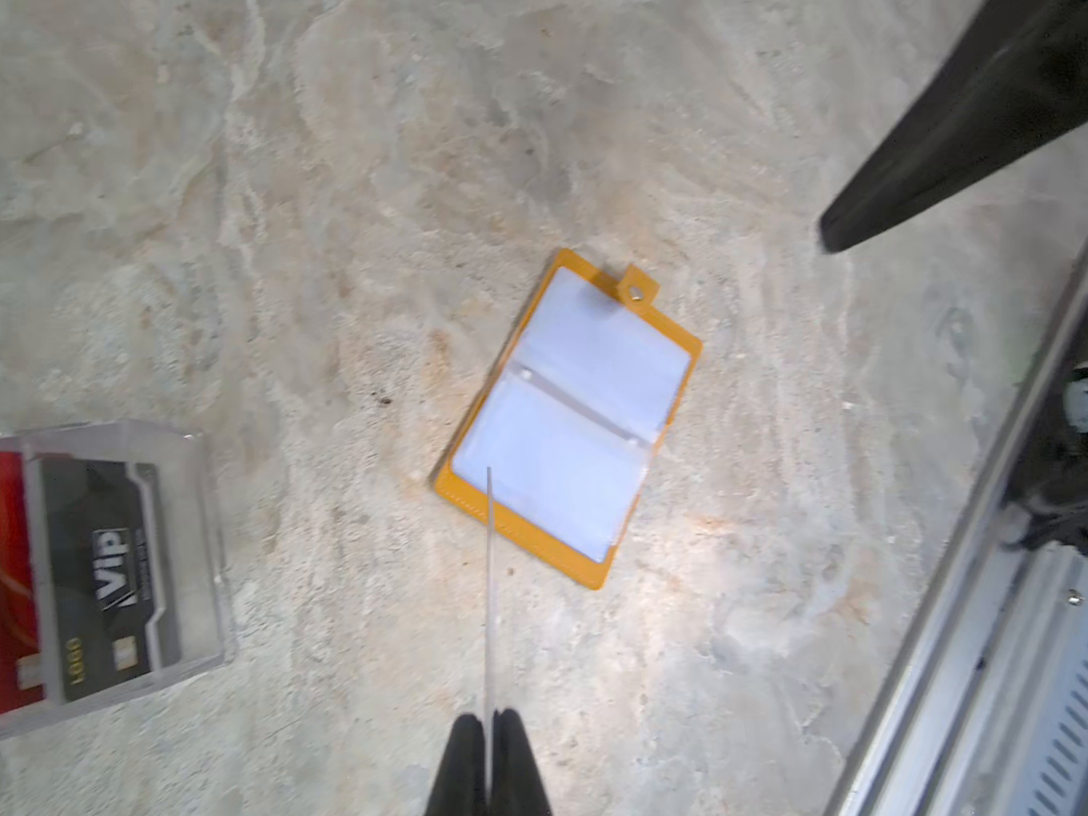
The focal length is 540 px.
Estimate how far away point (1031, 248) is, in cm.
41.5
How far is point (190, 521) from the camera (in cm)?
25.7
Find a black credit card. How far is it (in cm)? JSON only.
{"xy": [99, 494], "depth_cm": 22.3}
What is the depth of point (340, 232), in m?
0.304
